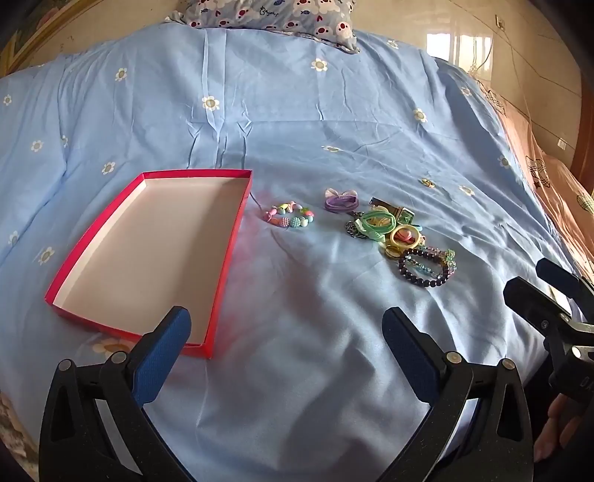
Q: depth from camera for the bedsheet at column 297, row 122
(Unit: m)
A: 0.525 metres
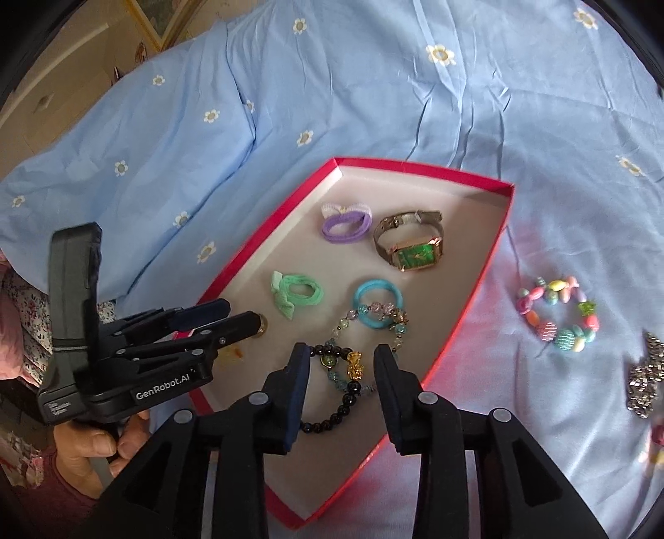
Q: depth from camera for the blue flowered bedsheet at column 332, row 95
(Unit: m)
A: 0.412 metres
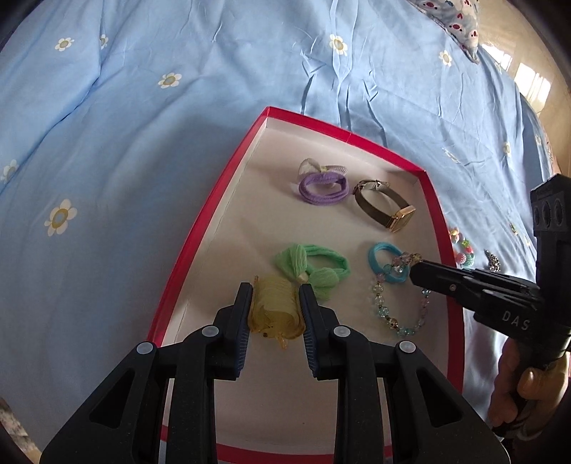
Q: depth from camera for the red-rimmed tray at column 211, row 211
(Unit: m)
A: 0.134 metres
